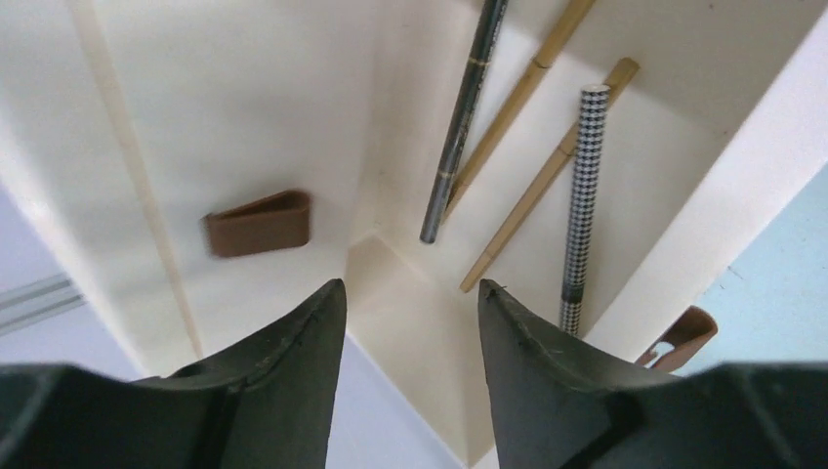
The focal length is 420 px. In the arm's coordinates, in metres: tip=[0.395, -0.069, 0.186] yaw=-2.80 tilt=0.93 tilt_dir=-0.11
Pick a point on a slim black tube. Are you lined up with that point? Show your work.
Slim black tube: at (467, 111)
Spot straight below the gripper: (547, 216)
Error right in the image ≈ -0.045 m
Error up in the image ≈ 0.040 m
Image right, in the arm's axes = (cos(yaw), sin(yaw)) = (cos(-2.80), sin(-2.80)) = (-0.942, -0.335)
Image up, in the arm's axes = (-sin(yaw), cos(yaw)) = (0.335, -0.942)
Move = error right · image right + error up · image up = -0.045 · (-0.942, -0.335) + 0.040 · (0.335, -0.942) = (0.056, -0.023) m
New position = tip + move = (0.395, -0.069) + (0.056, -0.023) = (0.451, -0.092) m
Distance to move = √(0.056² + (-0.023)²) = 0.061 m
Lined up (within 0.02 m)? 0.061 ≥ 0.02, so no
